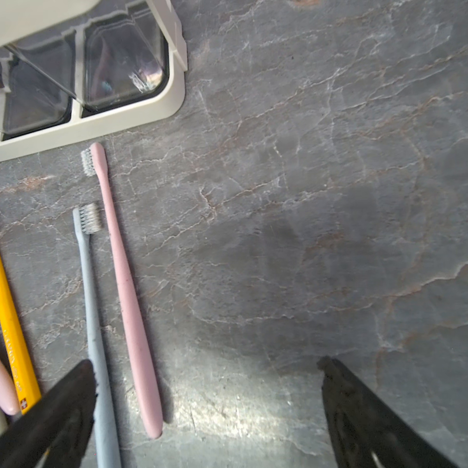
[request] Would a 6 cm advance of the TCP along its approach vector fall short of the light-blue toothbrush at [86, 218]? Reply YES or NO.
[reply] YES.
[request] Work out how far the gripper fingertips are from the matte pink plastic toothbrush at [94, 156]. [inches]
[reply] 6.3 in.
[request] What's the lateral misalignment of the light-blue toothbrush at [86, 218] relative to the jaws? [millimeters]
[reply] 87 mm left.
